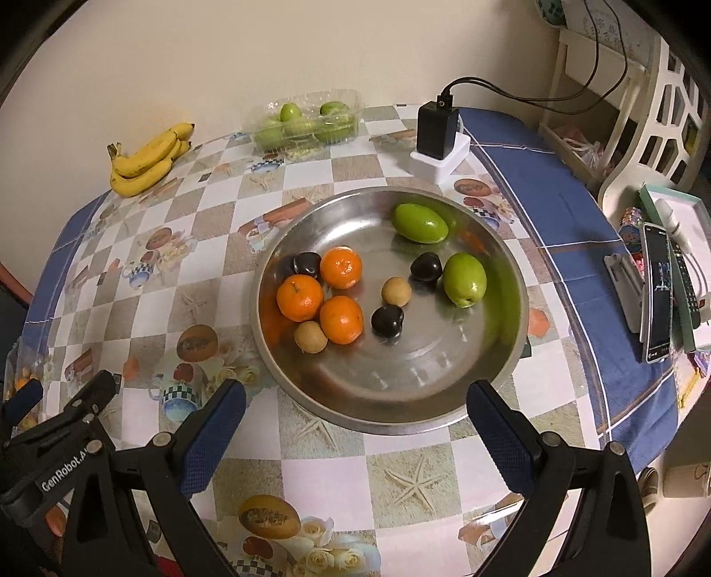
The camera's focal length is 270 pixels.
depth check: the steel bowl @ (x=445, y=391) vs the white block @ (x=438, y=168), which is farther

white block

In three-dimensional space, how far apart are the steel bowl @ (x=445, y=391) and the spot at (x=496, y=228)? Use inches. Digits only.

7.8

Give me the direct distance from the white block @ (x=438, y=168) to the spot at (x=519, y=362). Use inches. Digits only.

9.4

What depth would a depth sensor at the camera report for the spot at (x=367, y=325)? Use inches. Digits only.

9.3

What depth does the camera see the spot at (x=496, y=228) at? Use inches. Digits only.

10.8

